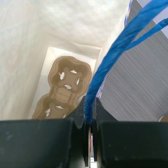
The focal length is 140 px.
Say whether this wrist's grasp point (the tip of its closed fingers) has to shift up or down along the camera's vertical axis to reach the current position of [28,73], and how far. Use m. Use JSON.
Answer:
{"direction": "up", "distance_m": 0.042}

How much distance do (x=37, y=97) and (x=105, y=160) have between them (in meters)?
0.360

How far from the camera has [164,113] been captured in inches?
18.25

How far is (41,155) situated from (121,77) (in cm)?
44.3

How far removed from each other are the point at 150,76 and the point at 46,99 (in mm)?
361

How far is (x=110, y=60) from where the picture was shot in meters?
0.066

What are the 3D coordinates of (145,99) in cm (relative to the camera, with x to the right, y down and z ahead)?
(21.3, 5.5, 45.7)

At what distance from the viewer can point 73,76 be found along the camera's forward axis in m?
0.349

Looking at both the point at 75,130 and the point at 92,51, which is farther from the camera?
the point at 92,51

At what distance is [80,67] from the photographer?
0.345 meters

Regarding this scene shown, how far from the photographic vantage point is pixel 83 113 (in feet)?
0.315

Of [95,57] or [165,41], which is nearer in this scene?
[95,57]

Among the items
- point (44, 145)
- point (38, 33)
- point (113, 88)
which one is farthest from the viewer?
point (113, 88)

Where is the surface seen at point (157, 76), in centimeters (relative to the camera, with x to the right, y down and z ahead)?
(27.0, -2.8, 48.2)

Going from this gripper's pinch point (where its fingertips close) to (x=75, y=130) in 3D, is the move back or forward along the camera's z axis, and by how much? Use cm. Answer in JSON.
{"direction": "back", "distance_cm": 10.7}

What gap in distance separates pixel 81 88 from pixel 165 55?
374 mm

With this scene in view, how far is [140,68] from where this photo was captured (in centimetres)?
47.2

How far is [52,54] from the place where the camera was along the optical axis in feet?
1.286

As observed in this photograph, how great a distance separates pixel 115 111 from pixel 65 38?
0.261m

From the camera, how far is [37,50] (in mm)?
341

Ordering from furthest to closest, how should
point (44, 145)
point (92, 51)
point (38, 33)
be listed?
1. point (92, 51)
2. point (38, 33)
3. point (44, 145)

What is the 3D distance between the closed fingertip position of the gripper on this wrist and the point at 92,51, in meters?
0.248

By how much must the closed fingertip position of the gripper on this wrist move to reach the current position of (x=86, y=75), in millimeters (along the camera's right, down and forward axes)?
(-3, -41, 202)

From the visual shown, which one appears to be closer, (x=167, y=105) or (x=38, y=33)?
(x=38, y=33)

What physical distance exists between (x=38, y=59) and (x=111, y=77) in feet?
0.743

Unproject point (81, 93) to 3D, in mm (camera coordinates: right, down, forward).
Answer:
(-6, 25, 356)

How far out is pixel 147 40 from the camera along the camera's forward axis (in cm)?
49.7
